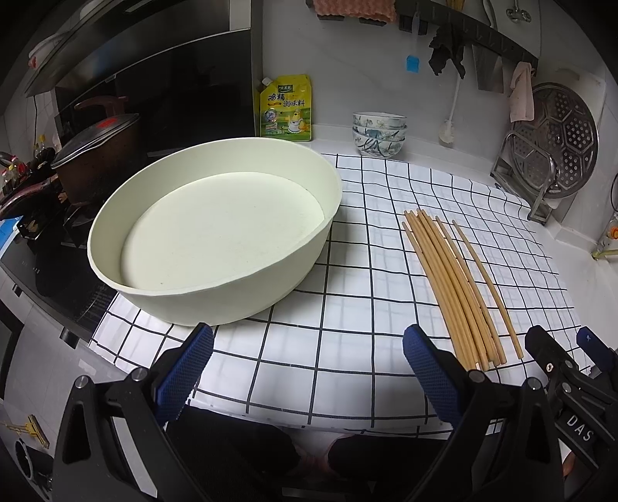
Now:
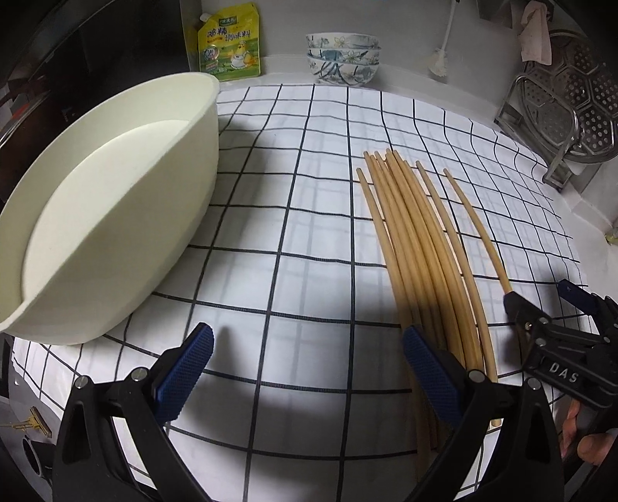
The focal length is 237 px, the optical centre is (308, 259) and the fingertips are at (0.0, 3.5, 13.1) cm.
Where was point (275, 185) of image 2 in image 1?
[357, 231]
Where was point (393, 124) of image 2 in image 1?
[418, 189]
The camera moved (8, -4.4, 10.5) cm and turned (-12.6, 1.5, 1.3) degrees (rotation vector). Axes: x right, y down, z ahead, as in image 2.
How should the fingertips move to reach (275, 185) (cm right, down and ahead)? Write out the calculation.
Match in image 1: (357, 231)
Lens distortion: small
With the camera's turn undone = (357, 231) rotated by (12.6, -1.5, -1.3) degrees = (352, 175)
Disparity in x = 352 - 275 = 77 px
Pixels from centre = 352 - 308 = 44 px
Depth = (focal length * move right - pixels from centre * move ahead) / disparity = (237 * 8 - 44 * 10.5) / 77 = (1896 - 462) / 77 = 1434 / 77 = 18.6 cm
Right of the camera ≈ -2.7 cm
Down from the camera ≈ -6.0 cm
From the fingertips = (right, down, depth) - fingertips = (-2.7, -6.0, 18.6) - (0.0, 3.5, 13.1) = (-2.7, -9.5, 5.5) cm
Would the fingertips close on that exact spot? no
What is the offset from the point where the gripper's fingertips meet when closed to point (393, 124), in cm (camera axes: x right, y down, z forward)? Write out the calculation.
Match in image 1: (418, 189)
Lens distortion: too large to triangulate
Depth by eye ≈ 25.4 cm
Right of the camera ≈ 10.8 cm
Down from the camera ≈ -17.3 cm
From the fingertips = (right, down, depth) - fingertips = (10.8, -17.3, 25.4) - (0.0, 3.5, 13.1) = (10.8, -20.8, 12.3) cm
Would the fingertips close on that exact spot? no
